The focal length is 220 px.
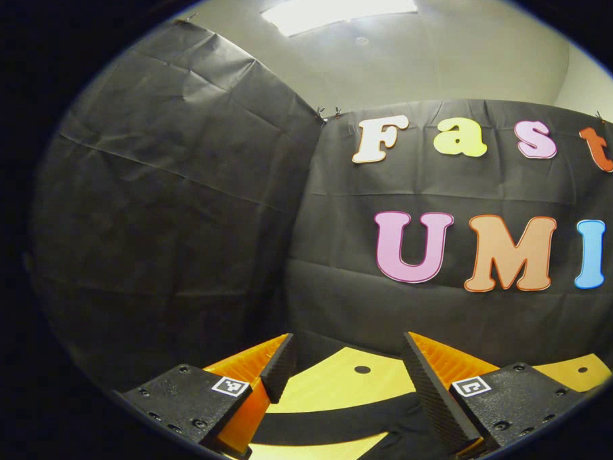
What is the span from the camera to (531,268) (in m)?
0.38

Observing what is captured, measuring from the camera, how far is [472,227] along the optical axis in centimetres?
55.3

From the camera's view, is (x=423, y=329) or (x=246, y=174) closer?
(x=423, y=329)

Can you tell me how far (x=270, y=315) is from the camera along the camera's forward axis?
0.93 meters

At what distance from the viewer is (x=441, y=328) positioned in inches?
21.77

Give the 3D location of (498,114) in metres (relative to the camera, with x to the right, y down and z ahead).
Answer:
(0.743, -0.563, 0.482)

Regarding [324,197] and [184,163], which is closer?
[184,163]

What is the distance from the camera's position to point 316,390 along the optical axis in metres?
0.42

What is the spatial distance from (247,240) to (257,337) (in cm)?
49.0

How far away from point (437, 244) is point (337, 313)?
0.51 meters

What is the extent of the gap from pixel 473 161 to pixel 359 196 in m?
0.53

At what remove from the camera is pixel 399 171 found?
809 millimetres

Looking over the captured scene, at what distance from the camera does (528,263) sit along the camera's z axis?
0.39m

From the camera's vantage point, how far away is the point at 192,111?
51.6 centimetres

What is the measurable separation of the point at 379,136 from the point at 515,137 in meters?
0.65

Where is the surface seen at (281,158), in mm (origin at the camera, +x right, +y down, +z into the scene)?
(-126, -373, 949)

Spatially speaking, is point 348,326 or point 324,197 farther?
point 324,197

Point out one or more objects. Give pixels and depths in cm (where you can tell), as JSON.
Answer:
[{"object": "bright light panel", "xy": [338, 9]}, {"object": "pale wooden worktop", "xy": [332, 388], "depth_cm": 42.7}, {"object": "dark garment", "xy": [338, 419]}, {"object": "black cloth wall", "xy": [203, 209], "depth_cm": 62.9}]
